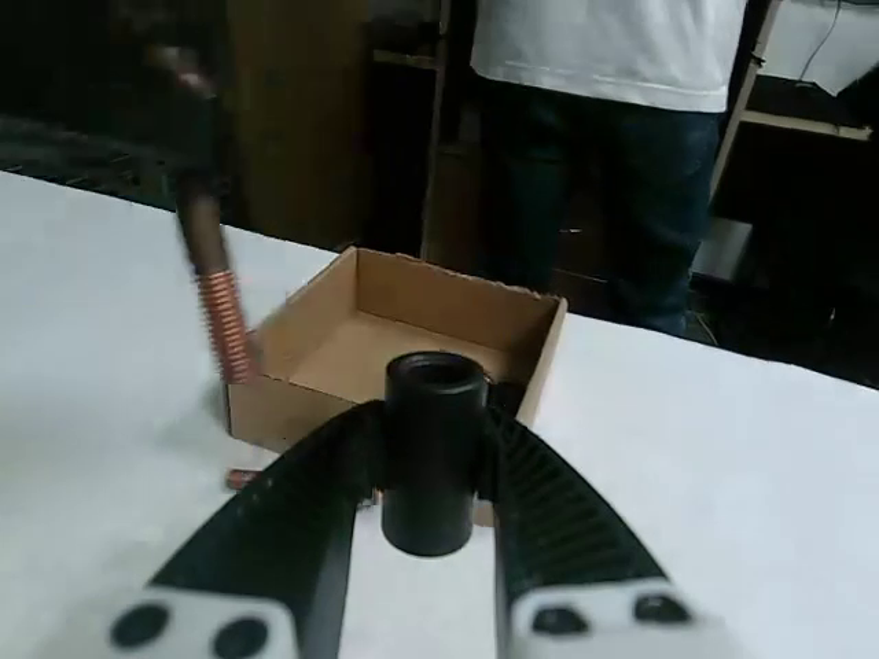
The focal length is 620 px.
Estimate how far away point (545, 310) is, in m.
0.44
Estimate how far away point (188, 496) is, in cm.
29.9
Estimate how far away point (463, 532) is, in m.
0.14
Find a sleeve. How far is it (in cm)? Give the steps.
Pixel: (433, 474)
Endpoints: (428, 557), (440, 351)
Size in pixels = sqrt((440 - 428)^2 + (557 - 351)^2) = 206 px
Actual size ≈ 4.6 cm
Depth = focal length * actual size / size in pixels = 620 * 4.6 / 206 = 13.8 cm
